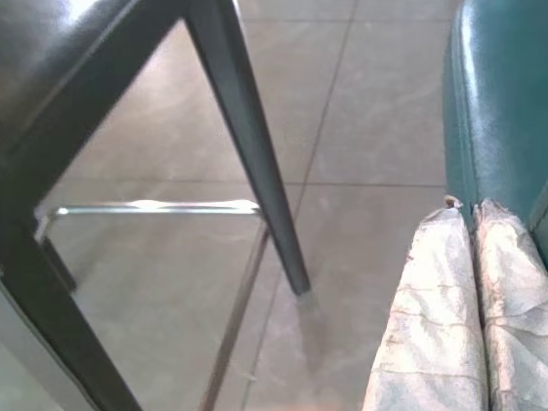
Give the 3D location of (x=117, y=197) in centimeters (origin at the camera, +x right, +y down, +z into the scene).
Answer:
(-28.7, -1.2, 132.4)

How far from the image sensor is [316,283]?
3.516 feet

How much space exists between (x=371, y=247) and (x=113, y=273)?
1.464 ft

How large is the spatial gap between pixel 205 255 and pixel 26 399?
0.350 m

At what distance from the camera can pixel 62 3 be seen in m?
0.549

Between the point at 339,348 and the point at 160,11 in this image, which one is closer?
the point at 160,11

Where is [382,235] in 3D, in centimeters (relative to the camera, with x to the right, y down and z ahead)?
(19.7, 5.2, 112.0)

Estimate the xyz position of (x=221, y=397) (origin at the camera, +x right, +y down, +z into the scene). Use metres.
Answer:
(-0.072, 0.282, 0.950)

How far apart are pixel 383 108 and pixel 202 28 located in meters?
0.739

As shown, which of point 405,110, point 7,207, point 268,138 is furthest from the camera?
point 405,110

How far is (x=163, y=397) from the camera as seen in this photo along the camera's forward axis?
3.182ft

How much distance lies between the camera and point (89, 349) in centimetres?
49.2

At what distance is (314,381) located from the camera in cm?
93.4

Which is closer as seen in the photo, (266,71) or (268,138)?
(268,138)

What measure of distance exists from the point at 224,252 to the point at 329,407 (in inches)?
14.65

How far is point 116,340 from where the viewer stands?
1.063 m

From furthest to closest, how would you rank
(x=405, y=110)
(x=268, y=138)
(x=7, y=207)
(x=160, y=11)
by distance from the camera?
(x=405, y=110) → (x=268, y=138) → (x=160, y=11) → (x=7, y=207)

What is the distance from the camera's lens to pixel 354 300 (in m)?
1.028

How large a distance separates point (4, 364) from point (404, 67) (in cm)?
100.3

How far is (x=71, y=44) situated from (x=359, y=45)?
3.838ft

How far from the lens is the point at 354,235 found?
1.133m

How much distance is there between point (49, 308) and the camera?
0.450 m

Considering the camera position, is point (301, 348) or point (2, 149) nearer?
point (2, 149)
